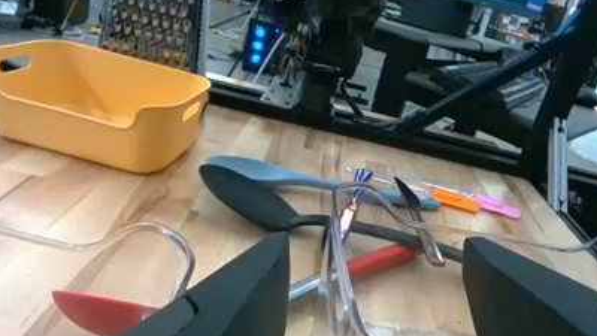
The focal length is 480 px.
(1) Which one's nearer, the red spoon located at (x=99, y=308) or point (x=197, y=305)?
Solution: point (x=197, y=305)
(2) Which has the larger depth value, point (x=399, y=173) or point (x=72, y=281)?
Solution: point (x=399, y=173)
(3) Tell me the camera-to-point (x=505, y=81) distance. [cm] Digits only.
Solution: 75.1
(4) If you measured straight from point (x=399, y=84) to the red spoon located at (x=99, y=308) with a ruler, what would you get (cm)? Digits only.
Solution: 100.1
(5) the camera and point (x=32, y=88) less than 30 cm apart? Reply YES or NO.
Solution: NO
